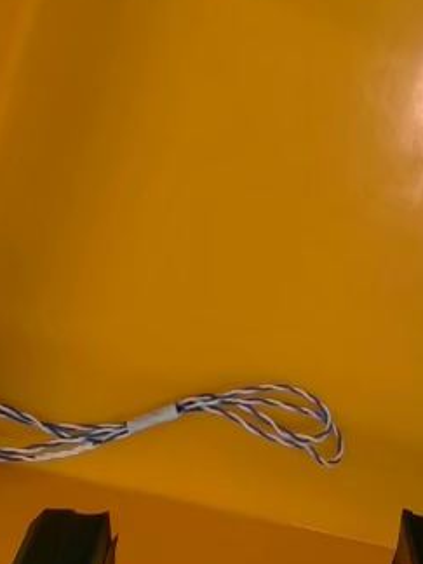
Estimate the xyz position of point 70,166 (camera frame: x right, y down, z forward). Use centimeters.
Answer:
(-5.0, -4.1, 24.6)

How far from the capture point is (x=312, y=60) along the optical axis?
243 mm

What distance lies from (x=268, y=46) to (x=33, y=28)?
0.269 feet

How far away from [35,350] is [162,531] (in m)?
0.084

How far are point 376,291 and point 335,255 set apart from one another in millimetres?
24

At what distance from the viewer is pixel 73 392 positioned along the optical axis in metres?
0.270

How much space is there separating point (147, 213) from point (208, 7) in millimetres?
77

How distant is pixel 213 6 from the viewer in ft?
0.769

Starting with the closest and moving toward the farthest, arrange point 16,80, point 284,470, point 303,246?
point 16,80
point 303,246
point 284,470

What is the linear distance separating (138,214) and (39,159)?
40 mm

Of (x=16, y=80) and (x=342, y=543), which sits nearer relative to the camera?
(x=16, y=80)

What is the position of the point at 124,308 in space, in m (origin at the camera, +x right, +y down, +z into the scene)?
(-0.032, 0.009, 0.263)

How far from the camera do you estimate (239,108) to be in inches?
9.67

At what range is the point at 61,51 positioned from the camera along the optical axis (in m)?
0.234

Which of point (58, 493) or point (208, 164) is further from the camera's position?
point (58, 493)

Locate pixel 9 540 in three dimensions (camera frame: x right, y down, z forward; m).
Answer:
(-0.067, 0.085, 0.245)

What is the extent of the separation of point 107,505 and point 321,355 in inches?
3.94

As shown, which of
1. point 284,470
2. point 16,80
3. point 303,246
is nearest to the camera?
point 16,80

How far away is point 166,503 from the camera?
28.7 cm

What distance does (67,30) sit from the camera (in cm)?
23.2

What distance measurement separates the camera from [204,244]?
0.259 m

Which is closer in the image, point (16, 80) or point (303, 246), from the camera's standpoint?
point (16, 80)

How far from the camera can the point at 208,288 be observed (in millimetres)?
264
